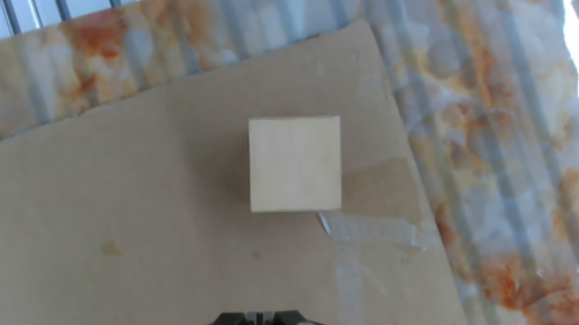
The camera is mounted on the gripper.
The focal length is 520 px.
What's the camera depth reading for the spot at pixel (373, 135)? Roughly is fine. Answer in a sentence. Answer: The depth is 40cm.
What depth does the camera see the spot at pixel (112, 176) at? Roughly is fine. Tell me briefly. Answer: Roughly 39cm from the viewpoint.
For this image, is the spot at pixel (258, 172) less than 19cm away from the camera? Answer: no
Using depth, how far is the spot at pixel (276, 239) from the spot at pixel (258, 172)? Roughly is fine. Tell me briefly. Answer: Around 8cm.
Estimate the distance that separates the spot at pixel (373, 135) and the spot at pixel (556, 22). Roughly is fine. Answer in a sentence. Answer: The distance is about 17cm.
